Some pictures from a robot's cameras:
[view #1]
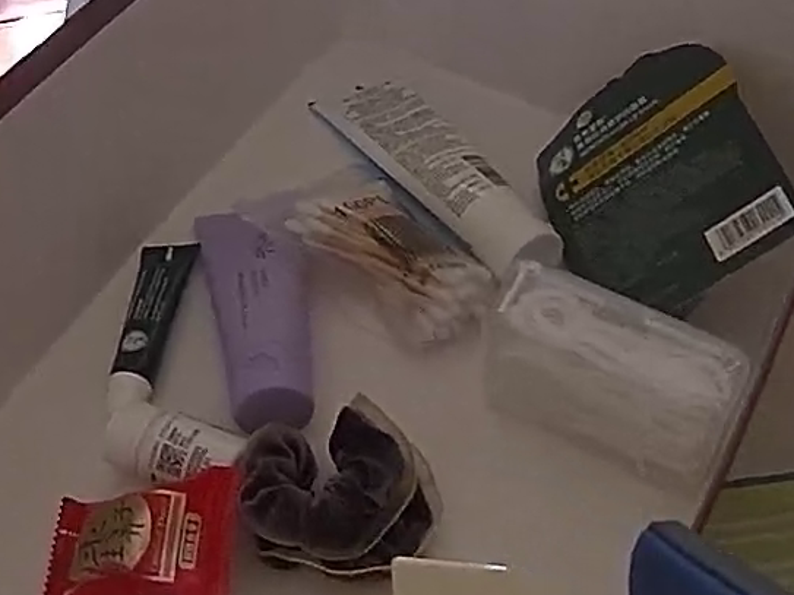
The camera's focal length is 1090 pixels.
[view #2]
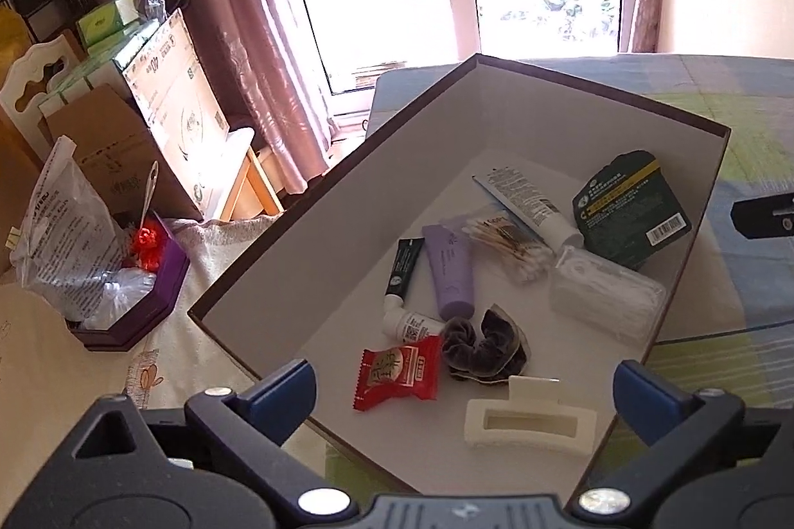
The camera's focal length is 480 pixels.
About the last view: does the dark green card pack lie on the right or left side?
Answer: Right
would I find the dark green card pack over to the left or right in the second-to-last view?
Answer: Right
